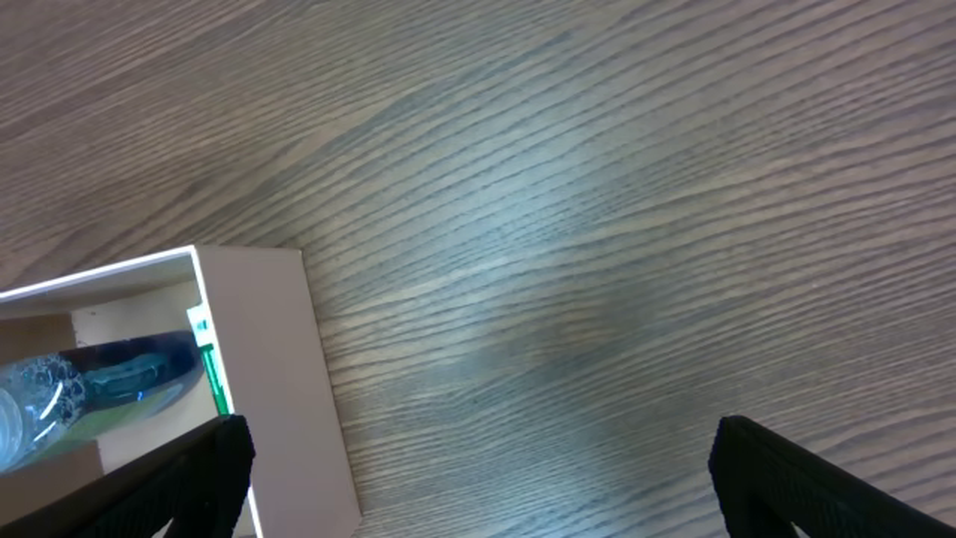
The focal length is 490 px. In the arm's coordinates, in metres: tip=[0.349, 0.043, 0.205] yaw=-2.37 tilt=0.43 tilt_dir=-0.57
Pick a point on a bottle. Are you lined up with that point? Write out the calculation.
Bottle: at (78, 390)
Where the gripper would land: (509, 318)
Offset right in the picture ≈ -0.218 m
Offset up in the picture ≈ -0.032 m
Picture right, in the arm's axes = (cos(yaw), sin(yaw)) = (cos(-2.37), sin(-2.37)) = (-0.717, -0.697)
Picture up, in the arm's axes = (-sin(yaw), cos(yaw)) = (0.697, -0.717)
Move = offset right × picture right + offset up × picture up = -0.218 × (-0.717, -0.697) + (-0.032) × (0.697, -0.717) = (0.134, 0.175) m
Target = tip + move = (0.349, 0.043) + (0.134, 0.175) = (0.483, 0.218) m
Length of the move = √(0.134² + 0.175²) = 0.220 m
Lined up (within 0.02 m)? 0.220 ≥ 0.02, so no
